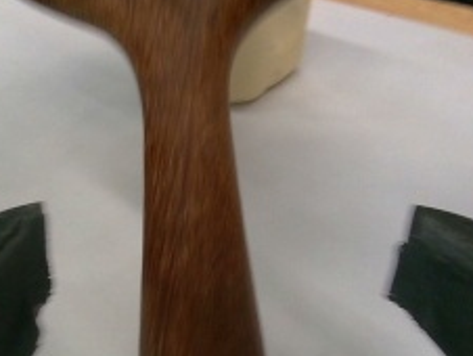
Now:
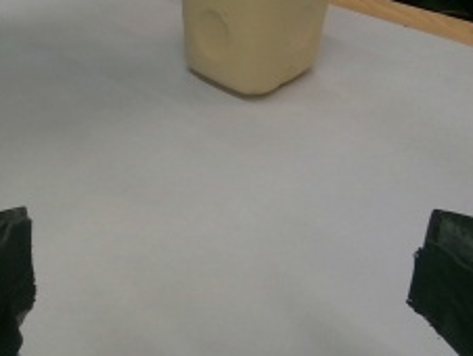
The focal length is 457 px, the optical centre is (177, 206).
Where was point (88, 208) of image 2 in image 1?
[76, 244]
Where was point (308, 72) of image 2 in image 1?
[294, 72]
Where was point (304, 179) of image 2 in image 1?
[302, 193]
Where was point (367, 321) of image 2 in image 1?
[385, 352]
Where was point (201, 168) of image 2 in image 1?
hidden
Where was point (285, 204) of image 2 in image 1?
[286, 224]
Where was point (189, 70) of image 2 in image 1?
hidden
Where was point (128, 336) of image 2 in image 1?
out of view
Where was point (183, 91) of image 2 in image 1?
hidden
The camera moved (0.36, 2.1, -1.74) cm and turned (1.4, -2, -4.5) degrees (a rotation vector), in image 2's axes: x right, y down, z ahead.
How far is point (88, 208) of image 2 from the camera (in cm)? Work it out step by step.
Match in image 1: (76, 244)
Lens distortion: small
Without the rotation = (76, 244) rotated by (-1.4, 2, 4.5) degrees = (89, 248)
Disparity in y = 248 - 208 = 40 px
Pixels from centre = 248 - 206 = 42 px
Depth = (focal length × move down - pixels from centre × move ahead) / disparity = (457 × 2.1 - 42 × (-1.74)) / 40 = (959.7 - (-73.08)) / 40 = 1032.78 / 40 = 25.8 cm
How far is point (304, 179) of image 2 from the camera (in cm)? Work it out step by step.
Match in image 1: (302, 193)
Lens distortion: small
Without the rotation = (302, 193) rotated by (-1.4, 2, 4.5) degrees = (319, 215)
Disparity in y = 215 - 179 = 36 px
Pixels from centre = 215 - 206 = 9 px
Depth = (focal length × move down - pixels from centre × move ahead) / disparity = (457 × 2.1 - 9 × (-1.74)) / 36 = (959.7 - (-15.66)) / 36 = 975.36 / 36 = 27.1 cm
